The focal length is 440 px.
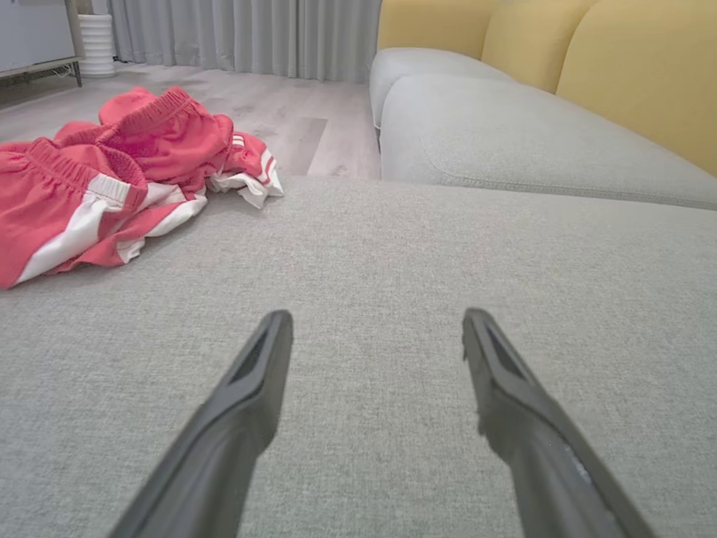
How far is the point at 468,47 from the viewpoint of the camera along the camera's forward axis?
102.38 inches

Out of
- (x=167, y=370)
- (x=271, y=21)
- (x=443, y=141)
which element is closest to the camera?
(x=167, y=370)

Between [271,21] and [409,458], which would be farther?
[271,21]

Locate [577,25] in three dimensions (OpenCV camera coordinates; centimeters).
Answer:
(76.6, -85.4, 149.8)

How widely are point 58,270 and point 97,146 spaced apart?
0.090 m

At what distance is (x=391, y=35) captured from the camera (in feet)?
8.754

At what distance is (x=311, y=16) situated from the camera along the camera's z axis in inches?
133.13

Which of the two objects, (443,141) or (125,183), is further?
(443,141)

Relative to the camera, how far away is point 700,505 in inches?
6.62

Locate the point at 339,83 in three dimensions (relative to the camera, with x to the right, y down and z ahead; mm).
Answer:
(-142, -1435, 3426)

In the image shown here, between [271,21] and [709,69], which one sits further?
[271,21]

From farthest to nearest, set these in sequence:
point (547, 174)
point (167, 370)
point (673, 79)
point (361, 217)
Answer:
point (673, 79), point (547, 174), point (361, 217), point (167, 370)

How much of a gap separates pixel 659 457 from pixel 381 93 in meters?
1.789

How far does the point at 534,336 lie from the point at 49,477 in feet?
0.783

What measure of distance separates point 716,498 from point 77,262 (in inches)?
13.99

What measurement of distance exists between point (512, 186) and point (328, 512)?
1.924ft

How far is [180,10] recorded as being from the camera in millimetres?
3388

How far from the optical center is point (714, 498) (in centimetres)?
17.1

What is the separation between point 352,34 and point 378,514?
3790 mm

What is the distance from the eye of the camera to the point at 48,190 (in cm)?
27.4

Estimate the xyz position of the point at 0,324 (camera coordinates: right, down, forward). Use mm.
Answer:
(-193, 30, 235)

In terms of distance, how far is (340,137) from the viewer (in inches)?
80.58

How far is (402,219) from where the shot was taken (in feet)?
1.191
